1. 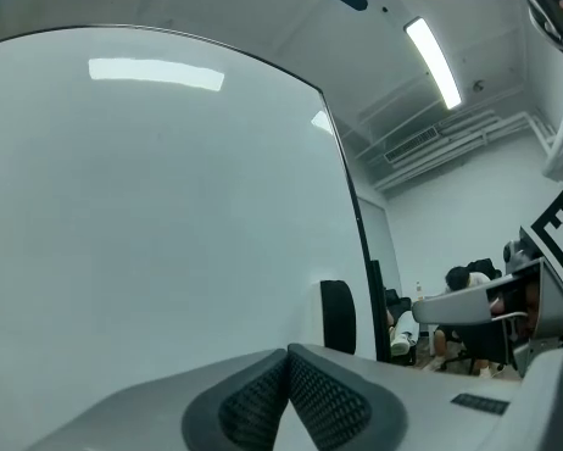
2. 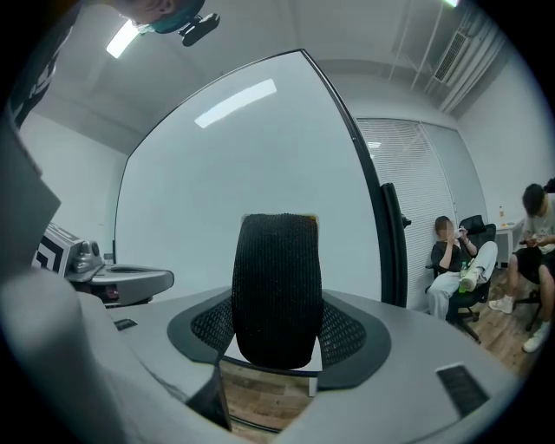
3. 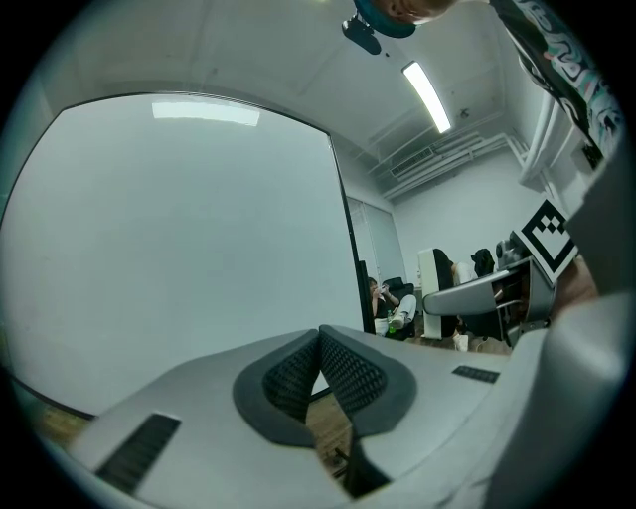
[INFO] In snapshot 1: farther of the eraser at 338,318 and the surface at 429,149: The surface at 429,149
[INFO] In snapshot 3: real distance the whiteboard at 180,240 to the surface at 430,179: 414.5 centimeters
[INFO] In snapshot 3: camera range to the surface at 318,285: 35.0 centimeters
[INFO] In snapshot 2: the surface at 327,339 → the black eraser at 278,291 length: 5.1 centimeters
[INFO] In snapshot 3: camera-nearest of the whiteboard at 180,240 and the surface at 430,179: The whiteboard at 180,240
